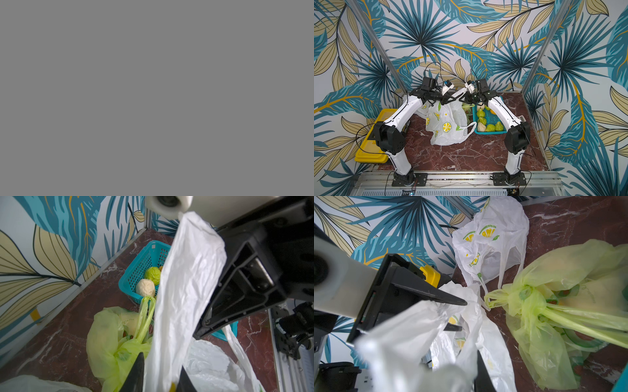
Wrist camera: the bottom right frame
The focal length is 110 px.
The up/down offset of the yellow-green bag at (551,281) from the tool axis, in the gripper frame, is 0.9 in up.
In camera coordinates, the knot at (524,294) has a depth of 7.8 in.
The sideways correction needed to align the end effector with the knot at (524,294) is 4.0 in right.
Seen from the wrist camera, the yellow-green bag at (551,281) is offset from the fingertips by 5.4 in right.
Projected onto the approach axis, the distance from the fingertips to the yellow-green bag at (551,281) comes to 4.3 in.
